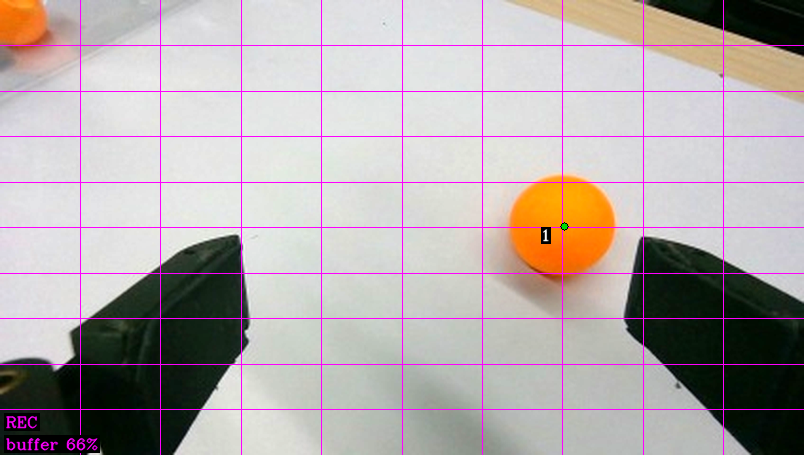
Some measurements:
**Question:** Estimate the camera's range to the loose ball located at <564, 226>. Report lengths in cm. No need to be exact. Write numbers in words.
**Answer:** Fifteen centimetres.

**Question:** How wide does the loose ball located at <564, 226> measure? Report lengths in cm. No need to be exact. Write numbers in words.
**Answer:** Four centimetres.

